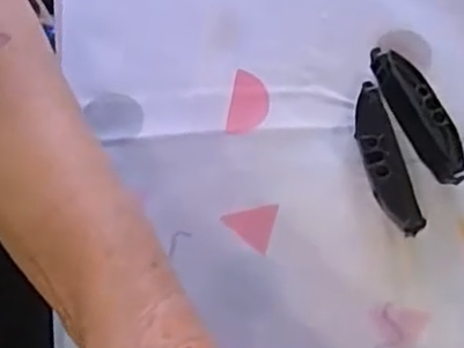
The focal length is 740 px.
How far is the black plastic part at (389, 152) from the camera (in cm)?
37.5
